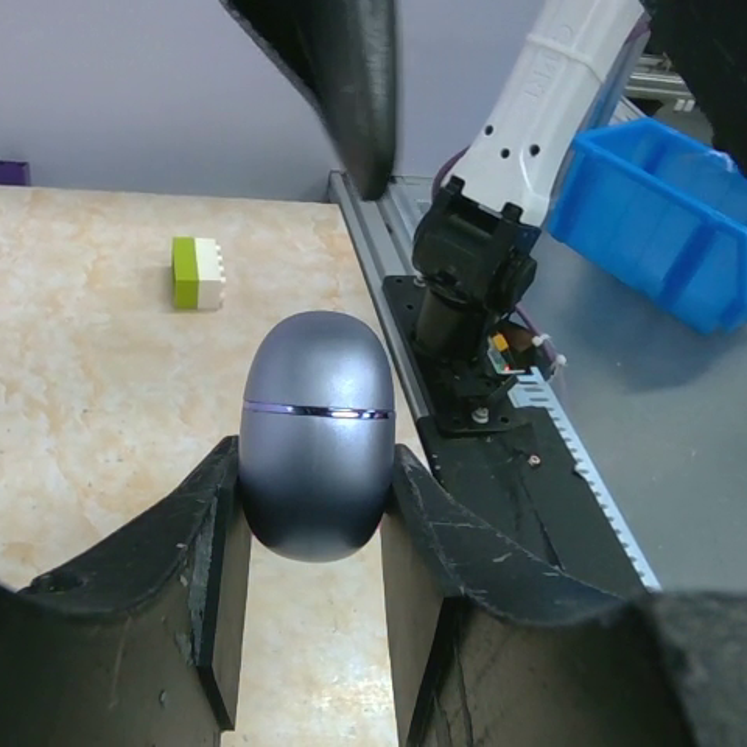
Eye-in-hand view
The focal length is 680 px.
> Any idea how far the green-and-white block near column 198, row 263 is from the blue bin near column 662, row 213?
~0.449 meters
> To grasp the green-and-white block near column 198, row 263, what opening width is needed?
The green-and-white block near column 198, row 263: about 0.042 meters.
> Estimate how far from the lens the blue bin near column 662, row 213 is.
Depth: 0.651 meters.
